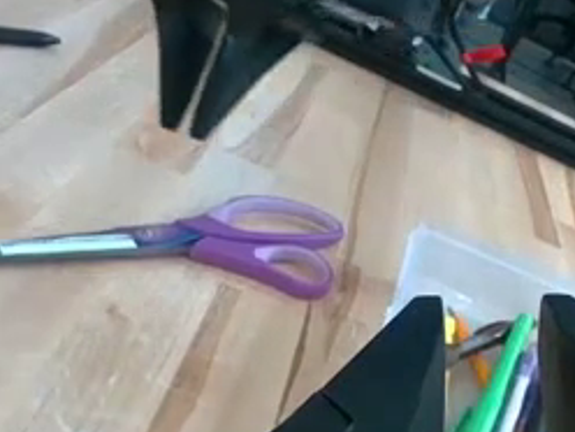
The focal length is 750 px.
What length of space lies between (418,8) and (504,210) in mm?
285

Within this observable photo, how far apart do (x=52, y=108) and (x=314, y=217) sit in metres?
0.158

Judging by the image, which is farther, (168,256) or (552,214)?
(552,214)

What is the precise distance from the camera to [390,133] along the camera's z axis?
62.6cm

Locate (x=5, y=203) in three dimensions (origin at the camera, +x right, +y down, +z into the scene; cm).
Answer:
(-12.3, -0.6, 36.8)

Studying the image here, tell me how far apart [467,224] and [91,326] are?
306 millimetres

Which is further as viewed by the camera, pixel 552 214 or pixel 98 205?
pixel 552 214

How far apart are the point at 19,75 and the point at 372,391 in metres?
0.439

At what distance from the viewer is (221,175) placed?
46.2 cm

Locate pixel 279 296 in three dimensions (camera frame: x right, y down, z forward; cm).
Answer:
(-0.2, 3.9, 38.0)

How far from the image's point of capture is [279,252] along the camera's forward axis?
1.335 feet

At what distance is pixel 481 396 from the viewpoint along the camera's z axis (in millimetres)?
315

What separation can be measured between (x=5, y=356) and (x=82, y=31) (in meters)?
0.322

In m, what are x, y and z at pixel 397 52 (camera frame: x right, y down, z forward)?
(0.110, -0.161, 0.733)

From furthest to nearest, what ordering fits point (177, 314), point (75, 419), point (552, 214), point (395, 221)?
point (552, 214), point (395, 221), point (177, 314), point (75, 419)

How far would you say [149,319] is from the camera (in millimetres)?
334

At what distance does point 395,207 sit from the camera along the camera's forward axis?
0.515 metres

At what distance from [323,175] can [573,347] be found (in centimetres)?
43.2

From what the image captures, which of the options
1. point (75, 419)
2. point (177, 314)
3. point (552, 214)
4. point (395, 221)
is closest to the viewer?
point (75, 419)

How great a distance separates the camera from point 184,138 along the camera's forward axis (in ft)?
1.584

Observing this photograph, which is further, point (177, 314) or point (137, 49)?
point (137, 49)

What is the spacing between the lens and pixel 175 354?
1.052ft

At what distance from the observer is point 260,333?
0.352 metres
